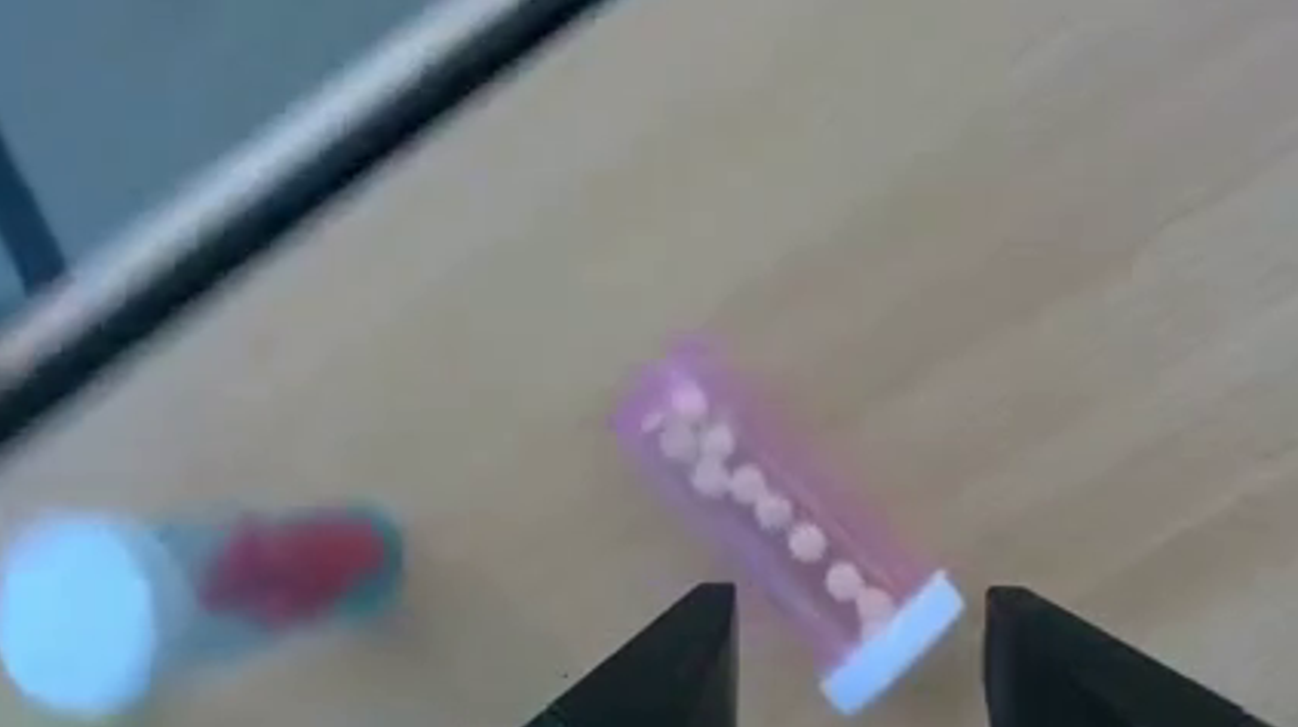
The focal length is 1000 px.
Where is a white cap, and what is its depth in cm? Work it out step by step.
Position in the image: (93, 602)
Endpoints: (30, 698), (134, 524)
Apparent size = √((134 - 30)² + (698 - 524)²) = 203 px
True size ≈ 2.7 cm
Distance from the camera = focal length · true size / apparent size = 1000 · 2.7 / 203 = 13.3 cm
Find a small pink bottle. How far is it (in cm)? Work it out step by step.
Position in the image: (869, 599)
Endpoints: (661, 360), (910, 664)
Apparent size = √((910 - 661)² + (664 - 360)²) = 393 px
True size ≈ 7.0 cm
Distance from the camera = focal length · true size / apparent size = 1000 · 7.0 / 393 = 17.8 cm
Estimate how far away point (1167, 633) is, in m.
0.166
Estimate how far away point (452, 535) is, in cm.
19.3
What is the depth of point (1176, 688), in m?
0.079
